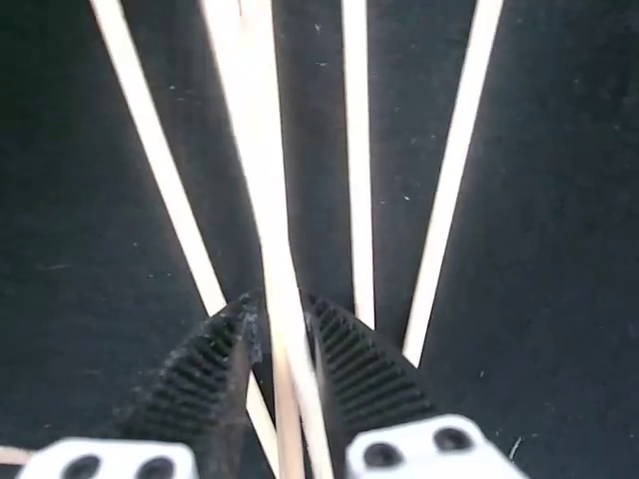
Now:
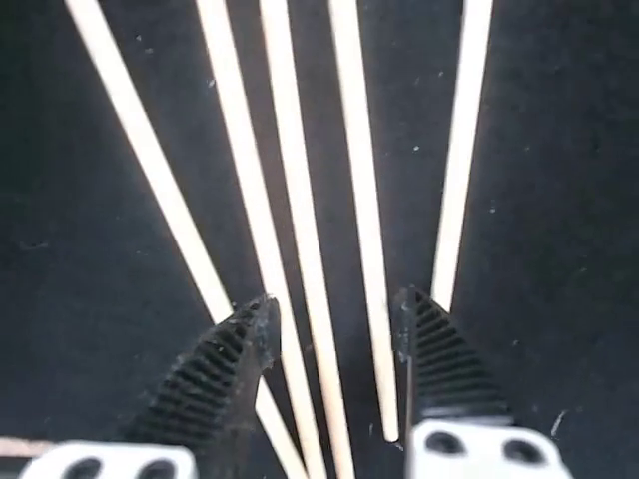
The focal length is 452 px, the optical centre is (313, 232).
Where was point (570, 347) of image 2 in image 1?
[528, 381]
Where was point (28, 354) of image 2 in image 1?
[34, 366]
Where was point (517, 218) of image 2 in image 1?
[486, 263]
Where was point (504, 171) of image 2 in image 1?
[477, 222]
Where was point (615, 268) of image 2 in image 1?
[569, 312]
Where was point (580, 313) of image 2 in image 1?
[538, 350]
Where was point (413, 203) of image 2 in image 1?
[397, 245]
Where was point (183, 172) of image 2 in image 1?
[196, 207]
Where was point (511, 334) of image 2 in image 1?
[477, 367]
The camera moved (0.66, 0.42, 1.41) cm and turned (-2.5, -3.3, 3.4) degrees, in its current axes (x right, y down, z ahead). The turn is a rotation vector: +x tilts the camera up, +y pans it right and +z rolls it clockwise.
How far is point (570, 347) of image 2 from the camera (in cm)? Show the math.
Match in image 1: (528, 381)
Lens distortion: small
Without the rotation = (528, 381) rotated by (2.5, 3.3, -3.4) degrees = (566, 350)
Parallax in x = 566 - 570 = -4 px, too small to triangulate
Depth ≈ 15.0 cm
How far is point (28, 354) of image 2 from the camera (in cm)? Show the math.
Match in image 1: (34, 366)
Lens distortion: small
Without the rotation = (34, 366) rotated by (2.5, 3.3, -3.4) degrees = (79, 356)
Parallax in x = 79 - 28 = 51 px
Pixels from centre = 79 - 313 = -234 px
Depth = (focal length * move right - pixels from centre * move ahead) / parallax = (452 * 0.66 - (-234) * 1.41) / 51 = (298.32 - (-329.94)) / 51 = 628.26 / 51 = 12.3 cm
